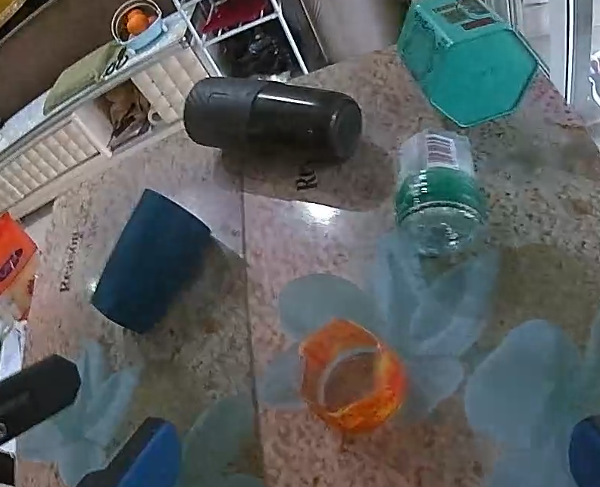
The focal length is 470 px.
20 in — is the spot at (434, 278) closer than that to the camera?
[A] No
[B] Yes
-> B
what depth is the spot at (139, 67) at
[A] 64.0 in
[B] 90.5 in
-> A
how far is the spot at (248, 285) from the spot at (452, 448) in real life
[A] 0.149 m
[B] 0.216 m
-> B
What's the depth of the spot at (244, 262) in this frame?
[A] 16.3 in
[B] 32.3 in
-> A
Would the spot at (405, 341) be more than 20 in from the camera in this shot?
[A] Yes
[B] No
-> B
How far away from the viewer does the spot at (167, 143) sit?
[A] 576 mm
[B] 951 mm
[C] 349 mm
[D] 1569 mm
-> A
